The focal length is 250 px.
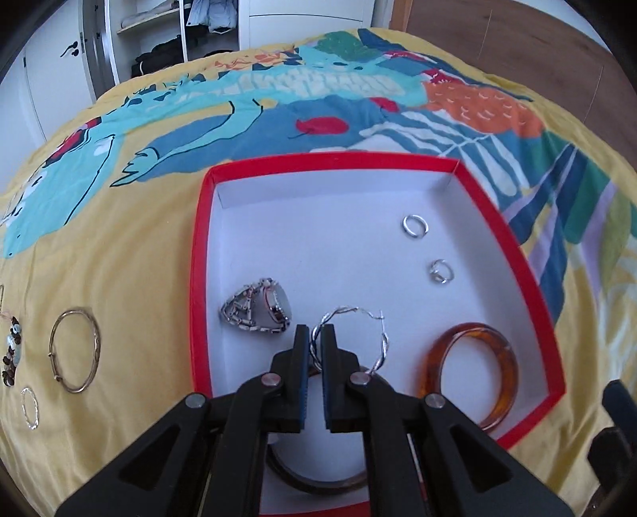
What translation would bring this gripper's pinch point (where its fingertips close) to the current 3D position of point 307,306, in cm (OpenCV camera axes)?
(-0.5, -1.3, 0.9)

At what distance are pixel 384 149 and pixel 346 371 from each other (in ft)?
0.660

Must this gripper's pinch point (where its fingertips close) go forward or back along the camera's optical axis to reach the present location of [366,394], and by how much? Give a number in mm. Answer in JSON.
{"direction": "back", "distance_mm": 60}

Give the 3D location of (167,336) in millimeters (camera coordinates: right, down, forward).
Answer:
(-87, 40, 121)

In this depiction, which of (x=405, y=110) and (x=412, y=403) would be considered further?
(x=405, y=110)

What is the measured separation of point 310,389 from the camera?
0.117m

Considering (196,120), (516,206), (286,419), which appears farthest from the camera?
(196,120)

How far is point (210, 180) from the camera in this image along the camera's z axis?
141 mm

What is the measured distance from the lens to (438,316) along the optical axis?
14.1 cm

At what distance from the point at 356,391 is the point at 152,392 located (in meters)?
0.116

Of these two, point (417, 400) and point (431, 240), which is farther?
point (431, 240)

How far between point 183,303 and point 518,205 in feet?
1.071

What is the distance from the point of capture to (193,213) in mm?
166

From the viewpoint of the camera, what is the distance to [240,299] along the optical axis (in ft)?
0.426

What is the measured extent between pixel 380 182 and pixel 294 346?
5.67 inches

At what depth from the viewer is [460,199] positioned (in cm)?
17.9

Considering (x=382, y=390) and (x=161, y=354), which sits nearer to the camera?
(x=382, y=390)

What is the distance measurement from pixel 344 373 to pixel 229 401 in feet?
0.141

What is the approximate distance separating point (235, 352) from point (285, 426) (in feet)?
0.223

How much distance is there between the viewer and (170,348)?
118 mm

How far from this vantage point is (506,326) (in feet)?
0.435

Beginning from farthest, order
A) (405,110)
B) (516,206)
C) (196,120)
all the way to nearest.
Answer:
(405,110) → (196,120) → (516,206)

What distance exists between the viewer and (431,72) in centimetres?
38.4

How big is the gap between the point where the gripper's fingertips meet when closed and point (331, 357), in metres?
0.038

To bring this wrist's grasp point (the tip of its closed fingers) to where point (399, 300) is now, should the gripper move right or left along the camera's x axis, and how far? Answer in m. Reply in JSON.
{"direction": "right", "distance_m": 0.053}

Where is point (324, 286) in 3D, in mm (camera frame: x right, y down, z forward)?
(5, 11, 147)

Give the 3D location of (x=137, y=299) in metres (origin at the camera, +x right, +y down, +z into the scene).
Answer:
(-0.120, 0.021, 0.132)
